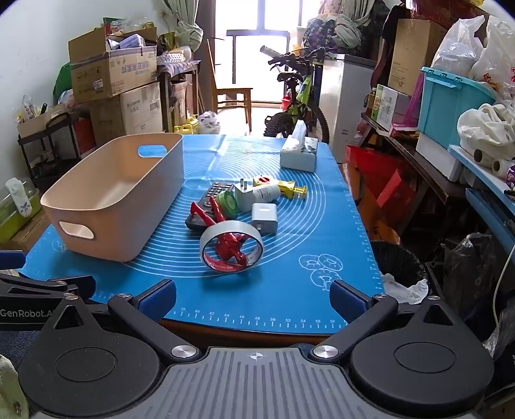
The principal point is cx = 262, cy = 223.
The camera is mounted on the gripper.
Input: Give the white charger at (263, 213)'s coordinates in the camera frame, in mm, with axes x right, y down, z forward.
Output: (11, -24, 413)
Input: Estimate where the black remote is relative to the camera in 3D, returning x, y, z in mm with axes x right, y down, z forward.
Output: (-106, -9, 396)
